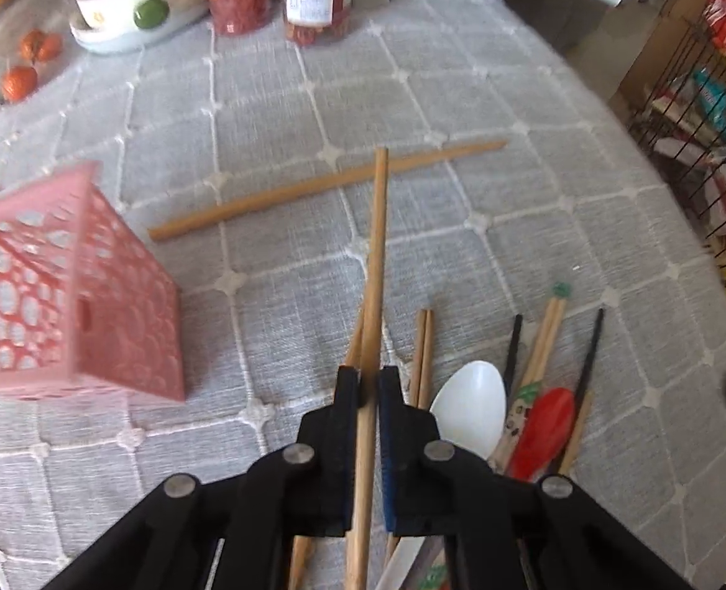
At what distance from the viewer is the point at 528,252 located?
0.211m

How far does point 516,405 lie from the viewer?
6.70 inches

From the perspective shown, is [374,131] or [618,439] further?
[374,131]

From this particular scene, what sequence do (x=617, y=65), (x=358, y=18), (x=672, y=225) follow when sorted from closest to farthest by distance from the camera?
(x=672, y=225), (x=358, y=18), (x=617, y=65)

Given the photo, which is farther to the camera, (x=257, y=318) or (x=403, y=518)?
(x=257, y=318)

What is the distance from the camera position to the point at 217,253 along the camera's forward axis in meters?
0.200

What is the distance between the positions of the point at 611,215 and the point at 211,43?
35.8 cm

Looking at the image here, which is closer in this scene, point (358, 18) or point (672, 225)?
point (672, 225)

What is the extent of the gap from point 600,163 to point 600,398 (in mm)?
180

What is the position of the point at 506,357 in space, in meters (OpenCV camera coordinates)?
(0.075, 0.033, 0.187)

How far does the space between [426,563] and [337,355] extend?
0.113 meters

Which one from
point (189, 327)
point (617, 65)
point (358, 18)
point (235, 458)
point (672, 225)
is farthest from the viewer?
point (617, 65)

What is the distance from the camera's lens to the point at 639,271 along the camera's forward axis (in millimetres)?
210

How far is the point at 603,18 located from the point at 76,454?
5.063 ft

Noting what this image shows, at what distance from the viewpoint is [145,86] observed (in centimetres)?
24.5

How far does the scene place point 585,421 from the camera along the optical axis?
17.4cm

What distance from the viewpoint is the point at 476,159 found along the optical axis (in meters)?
0.234

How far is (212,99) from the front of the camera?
0.792ft

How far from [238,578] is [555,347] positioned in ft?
0.628

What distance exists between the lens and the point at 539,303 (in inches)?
7.86

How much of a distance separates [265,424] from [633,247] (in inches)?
10.11

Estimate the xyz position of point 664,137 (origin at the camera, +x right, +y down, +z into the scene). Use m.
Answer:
(0.430, -0.220, 0.383)

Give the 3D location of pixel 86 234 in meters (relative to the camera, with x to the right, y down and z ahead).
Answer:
(-0.090, -0.019, 0.099)
